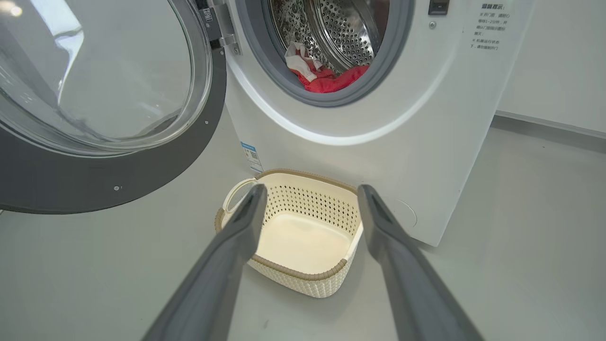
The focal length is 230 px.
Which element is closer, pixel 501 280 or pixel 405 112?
pixel 405 112

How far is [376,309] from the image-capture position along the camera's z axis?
47.1 cm

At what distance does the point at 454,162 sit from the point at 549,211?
1.515 ft

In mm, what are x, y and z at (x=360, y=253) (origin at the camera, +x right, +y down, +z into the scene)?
(140, 161, 565)

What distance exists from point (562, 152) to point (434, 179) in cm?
71.7

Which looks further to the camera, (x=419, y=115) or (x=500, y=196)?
(x=500, y=196)

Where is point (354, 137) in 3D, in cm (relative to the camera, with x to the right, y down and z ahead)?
(10.4, -10.1, 47.3)

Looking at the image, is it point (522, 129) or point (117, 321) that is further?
point (522, 129)

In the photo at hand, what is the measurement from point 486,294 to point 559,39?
0.721m

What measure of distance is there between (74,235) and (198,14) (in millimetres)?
743

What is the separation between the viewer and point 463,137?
349 millimetres

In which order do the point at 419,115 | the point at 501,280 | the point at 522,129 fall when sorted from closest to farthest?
the point at 419,115 → the point at 501,280 → the point at 522,129

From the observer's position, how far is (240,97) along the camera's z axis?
1.902 feet

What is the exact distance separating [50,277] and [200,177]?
489 mm

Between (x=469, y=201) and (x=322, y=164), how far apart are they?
1.437 ft

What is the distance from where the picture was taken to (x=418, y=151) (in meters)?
0.404

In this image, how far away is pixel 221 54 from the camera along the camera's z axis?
487 millimetres

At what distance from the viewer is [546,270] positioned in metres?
0.483

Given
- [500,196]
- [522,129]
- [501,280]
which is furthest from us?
[522,129]

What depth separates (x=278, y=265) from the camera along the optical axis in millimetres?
426

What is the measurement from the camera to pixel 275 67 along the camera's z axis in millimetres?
500

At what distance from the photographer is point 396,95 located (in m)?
0.381

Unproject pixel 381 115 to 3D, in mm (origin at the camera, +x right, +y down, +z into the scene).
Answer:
(140, -126, 415)
